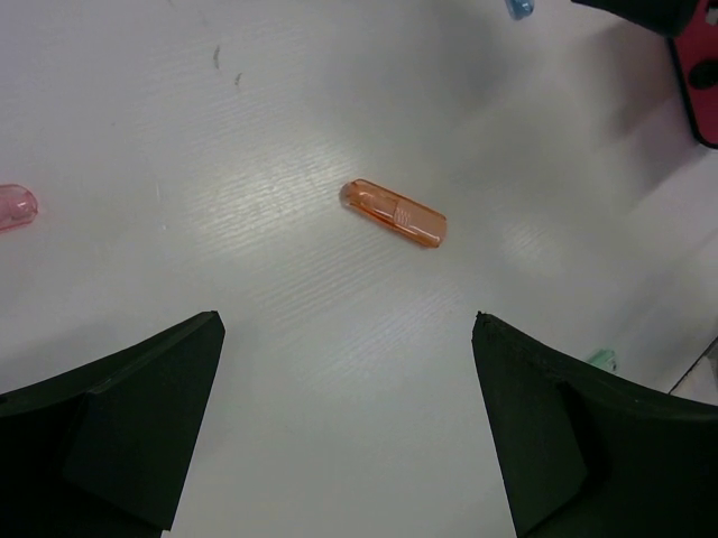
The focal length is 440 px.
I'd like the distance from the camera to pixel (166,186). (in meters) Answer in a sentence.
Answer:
From the lens, pixel (166,186) is about 0.25 m away.
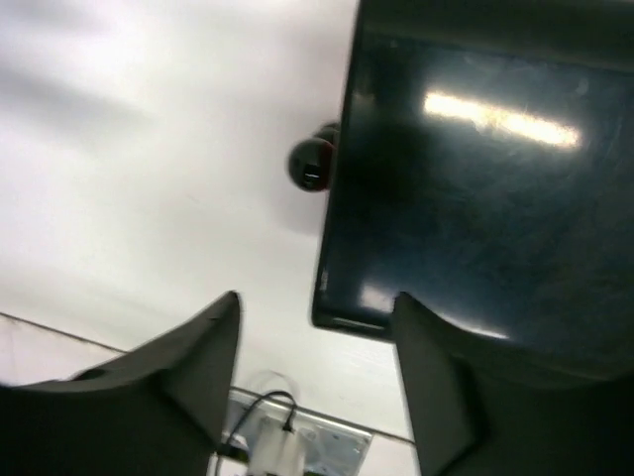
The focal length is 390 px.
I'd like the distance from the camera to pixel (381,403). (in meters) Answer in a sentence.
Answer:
From the lens, pixel (381,403) is about 0.46 m away.
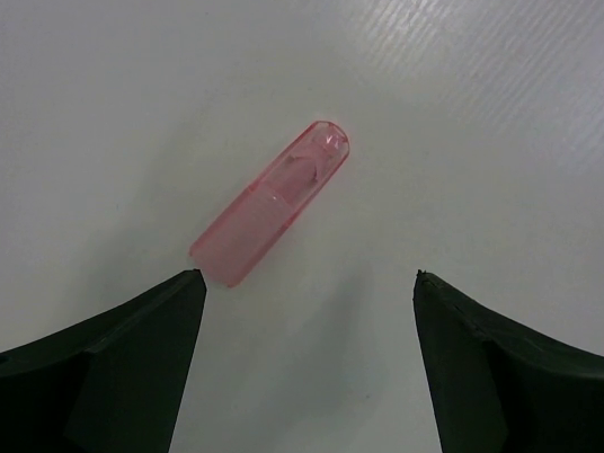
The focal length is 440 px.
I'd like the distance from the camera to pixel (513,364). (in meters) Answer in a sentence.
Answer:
From the lens, pixel (513,364) is about 0.07 m away.
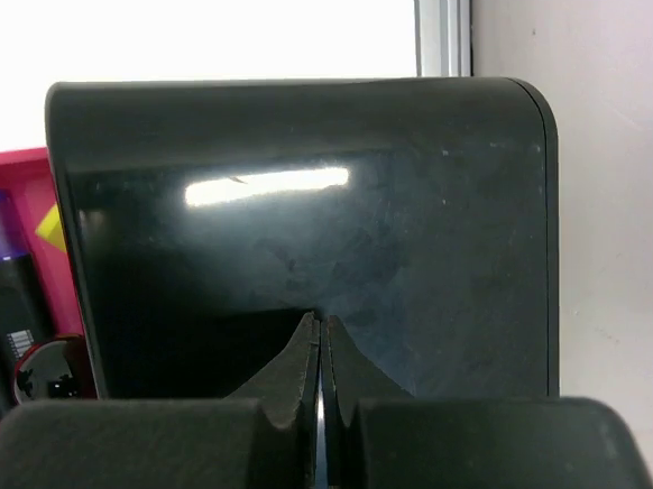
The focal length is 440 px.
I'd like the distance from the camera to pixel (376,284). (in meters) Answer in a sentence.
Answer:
From the lens, pixel (376,284) is about 0.16 m away.
